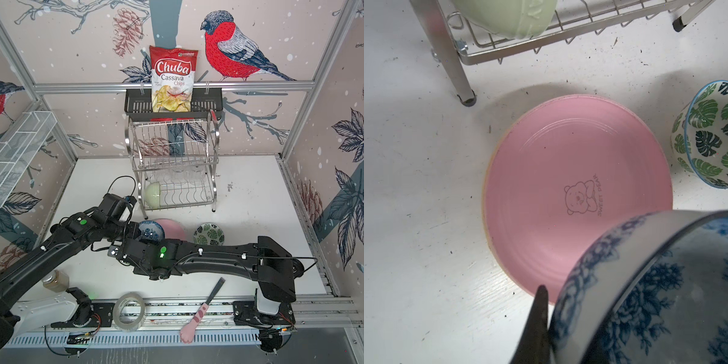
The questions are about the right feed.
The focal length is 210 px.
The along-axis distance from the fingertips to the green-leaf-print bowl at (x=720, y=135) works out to 22.1 centimetres.
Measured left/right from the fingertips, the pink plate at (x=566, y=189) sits 1.3 centimetres to the right.
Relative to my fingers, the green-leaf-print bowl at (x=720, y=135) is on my right.
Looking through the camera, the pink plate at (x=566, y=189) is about 22.6 centimetres away.
